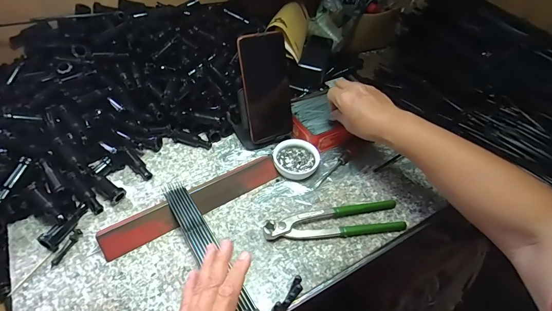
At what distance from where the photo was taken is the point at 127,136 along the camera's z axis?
20.68 inches

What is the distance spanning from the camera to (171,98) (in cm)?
54.2

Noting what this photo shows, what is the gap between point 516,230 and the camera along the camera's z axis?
33.8 centimetres

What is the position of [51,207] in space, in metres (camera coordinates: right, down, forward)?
(-0.290, 0.067, 0.416)

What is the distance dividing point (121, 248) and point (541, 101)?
719 mm

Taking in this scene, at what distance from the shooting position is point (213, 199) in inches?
18.48

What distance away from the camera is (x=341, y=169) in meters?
0.534

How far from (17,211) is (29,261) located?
72 millimetres

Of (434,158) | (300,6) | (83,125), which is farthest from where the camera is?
(300,6)

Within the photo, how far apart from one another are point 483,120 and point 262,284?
0.498 meters

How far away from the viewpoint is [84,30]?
558 mm

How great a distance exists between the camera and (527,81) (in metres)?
0.576

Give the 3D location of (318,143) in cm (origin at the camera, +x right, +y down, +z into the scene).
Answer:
(7.1, -1.9, 54.1)

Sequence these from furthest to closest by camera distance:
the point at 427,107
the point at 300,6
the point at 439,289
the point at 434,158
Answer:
1. the point at 439,289
2. the point at 300,6
3. the point at 427,107
4. the point at 434,158

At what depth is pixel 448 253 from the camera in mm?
886

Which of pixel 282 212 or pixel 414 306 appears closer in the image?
pixel 282 212

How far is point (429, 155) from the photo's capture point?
1.282ft

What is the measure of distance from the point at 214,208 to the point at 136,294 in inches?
5.68

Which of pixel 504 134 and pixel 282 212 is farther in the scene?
pixel 504 134

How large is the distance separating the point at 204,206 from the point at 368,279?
2.104 feet

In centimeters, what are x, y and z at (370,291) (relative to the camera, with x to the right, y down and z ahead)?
(26.8, 38.3, 91.2)

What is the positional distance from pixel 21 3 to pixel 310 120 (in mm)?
536

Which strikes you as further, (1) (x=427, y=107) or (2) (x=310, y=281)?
(1) (x=427, y=107)
